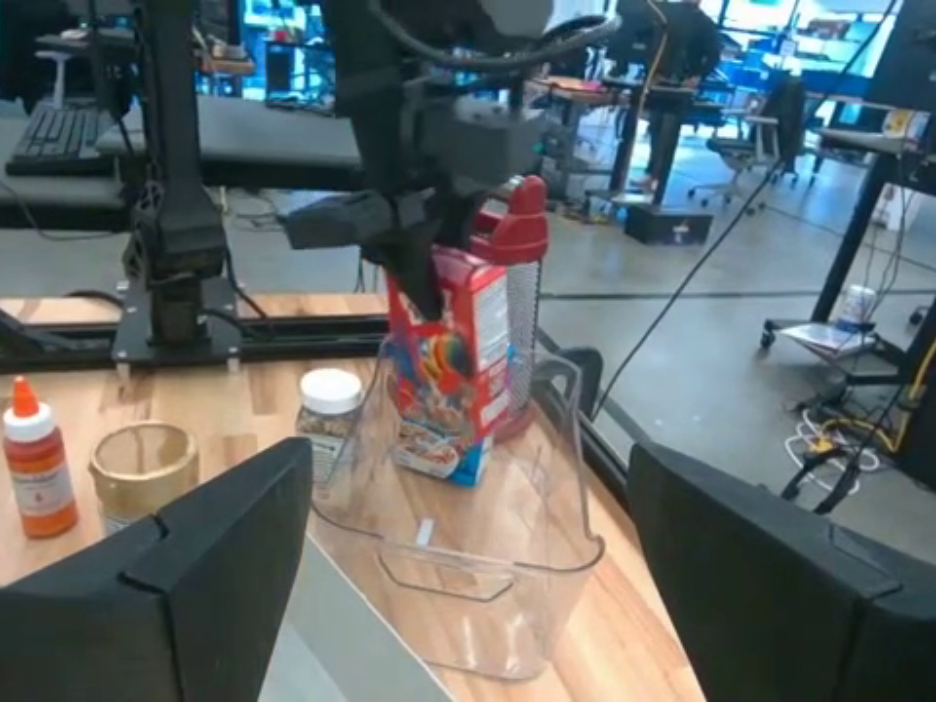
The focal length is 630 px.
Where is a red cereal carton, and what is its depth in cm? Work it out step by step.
Location: (449, 351)
Endpoints: (396, 367), (505, 365)
Apparent size = √((505 - 396)² + (367 - 365)²) = 109 px
Physical size ≈ 7.9 cm
Depth = focal length × physical size / apparent size = 630 × 7.9 / 109 = 45.7 cm
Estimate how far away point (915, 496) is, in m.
2.027
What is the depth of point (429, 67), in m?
0.349
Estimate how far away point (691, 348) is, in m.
2.842
